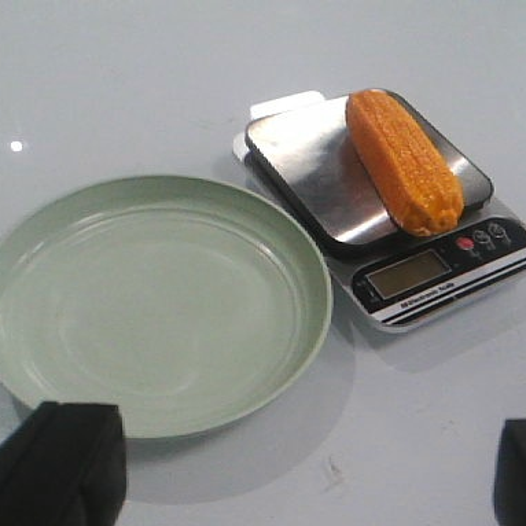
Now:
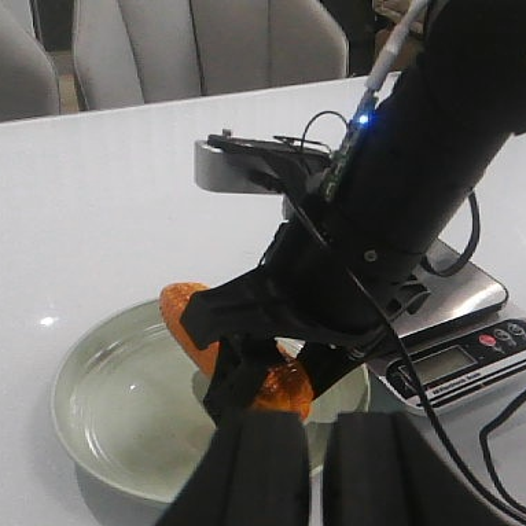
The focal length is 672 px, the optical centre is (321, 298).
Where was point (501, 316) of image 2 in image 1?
[483, 214]
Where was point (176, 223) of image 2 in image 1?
[123, 80]
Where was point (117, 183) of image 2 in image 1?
[54, 24]
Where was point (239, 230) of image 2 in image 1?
[196, 91]
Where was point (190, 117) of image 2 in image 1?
out of view
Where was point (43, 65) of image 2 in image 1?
out of view
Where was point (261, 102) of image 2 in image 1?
out of view
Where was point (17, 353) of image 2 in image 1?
out of view
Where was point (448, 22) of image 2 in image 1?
out of view
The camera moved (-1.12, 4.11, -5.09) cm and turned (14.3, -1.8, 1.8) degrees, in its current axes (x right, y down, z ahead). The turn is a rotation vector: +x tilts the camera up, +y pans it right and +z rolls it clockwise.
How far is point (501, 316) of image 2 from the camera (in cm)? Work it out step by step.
Same point in image 1: (483, 214)
Lens distortion: small
Corrected for the turn = (483, 214) rotated by (-14.3, 1.8, -1.8) degrees = (505, 377)
Shift in y = 377 - 316 = 61 px
Pixels from centre = 377 - 298 = 79 px
Depth = (focal length · move down - pixels from centre · move ahead) / shift = (672 · 4.11 - 79 · (-5.09)) / 61 = (2761.92 - (-402.11)) / 61 = 3164.03 / 61 = 51.9 cm
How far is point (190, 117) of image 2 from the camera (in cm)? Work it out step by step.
Same point in image 1: out of view, so can't triangulate
Depth by eye ≈ 88.0 cm
